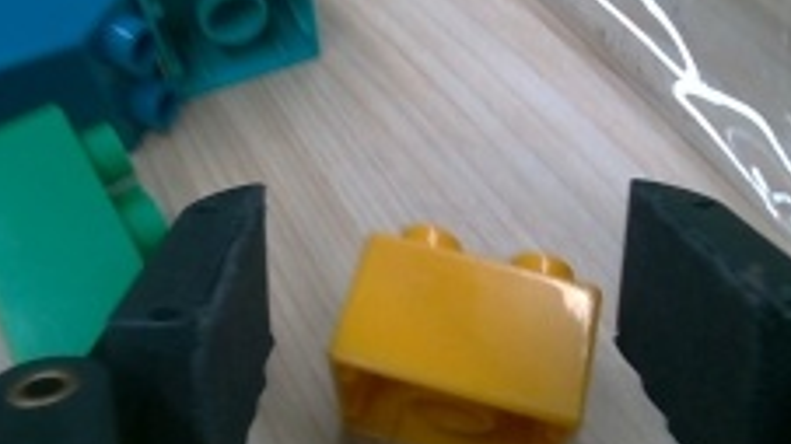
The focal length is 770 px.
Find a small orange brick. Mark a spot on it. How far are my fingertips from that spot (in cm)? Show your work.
Where the fingertips would meet: at (444, 229), depth ≈ 11.2 cm
Small orange brick: at (467, 333), depth ≈ 9.4 cm
Forward = object depth - fingertip depth = 9.4 - 11.2 = -1.8 cm
Right of the fingertips ≈ 0.1 cm
Down from the fingertips ≈ 1.2 cm
Straight-line distance = √(forward² + right² + down²) = √((-1.8)² + 0.1² + 1.2²) = 2.2 cm
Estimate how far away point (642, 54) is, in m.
0.162
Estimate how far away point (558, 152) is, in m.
0.148
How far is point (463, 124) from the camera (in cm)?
15.2
